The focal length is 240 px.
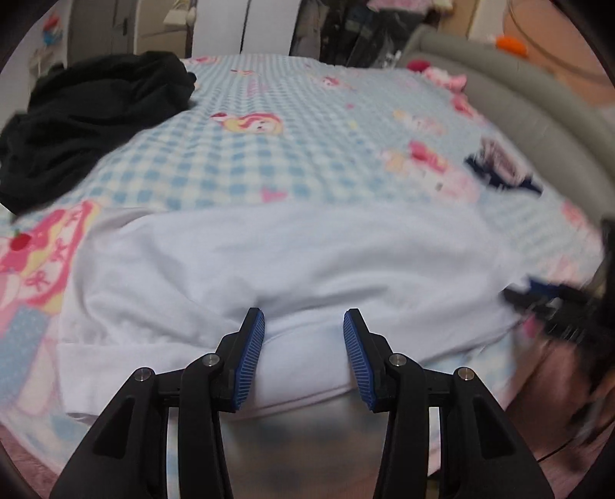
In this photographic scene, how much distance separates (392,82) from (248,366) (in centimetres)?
107.0

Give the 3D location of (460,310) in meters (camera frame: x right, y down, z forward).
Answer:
(0.113, 0.040, 0.138)

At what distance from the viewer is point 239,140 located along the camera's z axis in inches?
10.21

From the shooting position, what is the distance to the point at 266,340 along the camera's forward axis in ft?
0.368

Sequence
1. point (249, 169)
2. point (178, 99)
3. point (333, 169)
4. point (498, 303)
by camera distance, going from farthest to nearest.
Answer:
point (178, 99), point (333, 169), point (249, 169), point (498, 303)

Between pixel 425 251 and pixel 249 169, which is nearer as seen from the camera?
pixel 425 251

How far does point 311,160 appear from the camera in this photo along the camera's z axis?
257mm

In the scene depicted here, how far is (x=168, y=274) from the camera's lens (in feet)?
0.395

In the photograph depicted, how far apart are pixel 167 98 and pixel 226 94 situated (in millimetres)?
201

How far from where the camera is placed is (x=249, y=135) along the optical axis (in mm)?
268

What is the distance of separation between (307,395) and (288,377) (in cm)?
1.4

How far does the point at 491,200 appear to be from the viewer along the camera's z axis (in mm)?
325

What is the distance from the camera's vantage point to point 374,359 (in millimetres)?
77

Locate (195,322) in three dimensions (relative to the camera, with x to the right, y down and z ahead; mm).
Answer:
(-54, 34, 108)

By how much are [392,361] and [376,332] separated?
5.1cm

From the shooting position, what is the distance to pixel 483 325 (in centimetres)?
13.8

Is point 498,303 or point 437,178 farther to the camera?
point 437,178

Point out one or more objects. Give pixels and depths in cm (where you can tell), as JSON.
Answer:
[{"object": "bed", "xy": [238, 154], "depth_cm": 23.9}, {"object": "black garment", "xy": [96, 115]}, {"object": "white garment", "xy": [292, 261], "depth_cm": 13.4}]
